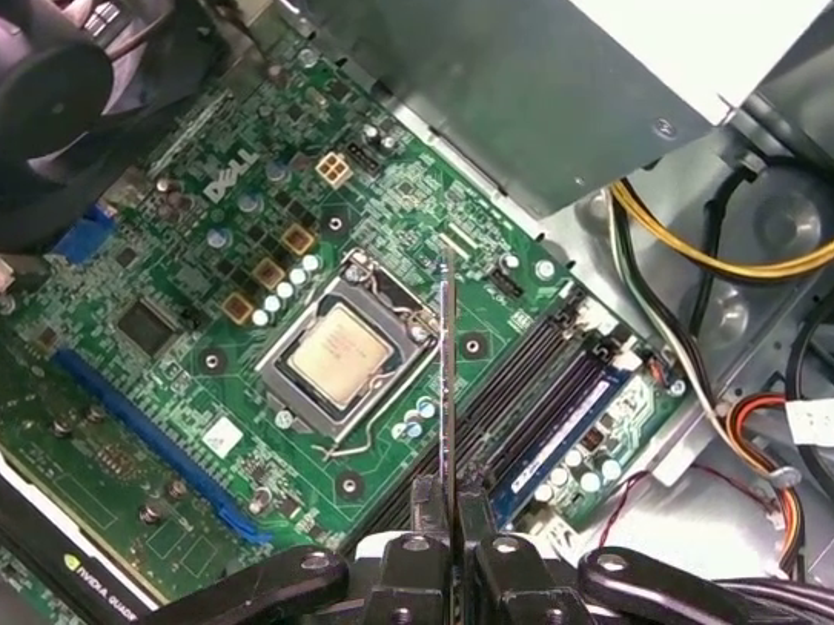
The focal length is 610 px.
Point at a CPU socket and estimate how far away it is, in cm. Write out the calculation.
Pixel: (363, 340)
Endpoints: (295, 417), (404, 290)
Apparent size = sqrt((404 - 295)^2 + (417 - 290)^2) = 167 px
Actual size ≈ 6.7 cm
Distance = focal length * actual size / apparent size = 610 * 6.7 / 167 = 24.5 cm
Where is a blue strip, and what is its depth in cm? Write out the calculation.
Pixel: (91, 380)
Endpoints: (59, 350), (262, 541)
Apparent size = sqrt((262 - 59)^2 + (541 - 350)^2) = 279 px
Actual size ≈ 10.9 cm
Distance = focal length * actual size / apparent size = 610 * 10.9 / 279 = 23.8 cm
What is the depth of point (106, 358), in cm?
24.7
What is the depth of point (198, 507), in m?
0.224
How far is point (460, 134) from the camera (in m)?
0.241
